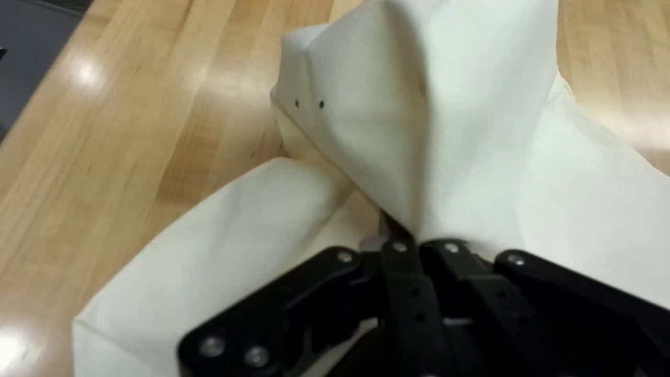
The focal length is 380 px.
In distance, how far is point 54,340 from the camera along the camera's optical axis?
0.670 ft

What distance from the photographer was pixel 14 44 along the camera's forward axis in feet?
4.310

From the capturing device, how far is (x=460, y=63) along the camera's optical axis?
0.450 feet

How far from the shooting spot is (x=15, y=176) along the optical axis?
23.4cm

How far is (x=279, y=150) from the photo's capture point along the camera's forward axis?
0.921 feet

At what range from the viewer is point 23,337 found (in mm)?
202

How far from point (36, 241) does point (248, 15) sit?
9.17 inches

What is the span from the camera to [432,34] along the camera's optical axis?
132 millimetres

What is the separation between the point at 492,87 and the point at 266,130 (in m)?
0.181

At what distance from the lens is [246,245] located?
7.60 inches

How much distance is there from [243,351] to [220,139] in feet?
0.706

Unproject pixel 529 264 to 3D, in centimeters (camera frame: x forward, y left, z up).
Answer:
(11.6, -5.9, -2.3)

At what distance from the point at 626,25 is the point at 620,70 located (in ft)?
0.238

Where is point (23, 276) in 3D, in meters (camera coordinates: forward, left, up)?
(0.214, 0.173, -0.049)

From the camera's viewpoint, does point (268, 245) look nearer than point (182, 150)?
Yes

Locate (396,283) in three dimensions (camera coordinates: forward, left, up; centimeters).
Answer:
(10.0, -1.6, -2.5)

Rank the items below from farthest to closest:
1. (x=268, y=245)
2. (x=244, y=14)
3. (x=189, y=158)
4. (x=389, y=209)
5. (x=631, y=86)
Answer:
(x=631, y=86) → (x=244, y=14) → (x=189, y=158) → (x=268, y=245) → (x=389, y=209)

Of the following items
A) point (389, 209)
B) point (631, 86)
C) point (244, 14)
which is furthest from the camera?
point (631, 86)

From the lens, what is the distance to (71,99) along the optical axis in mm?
263

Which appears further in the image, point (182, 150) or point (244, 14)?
point (244, 14)

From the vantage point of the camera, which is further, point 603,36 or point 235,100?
point 603,36

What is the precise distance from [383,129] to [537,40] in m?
0.068

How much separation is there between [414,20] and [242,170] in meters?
0.170
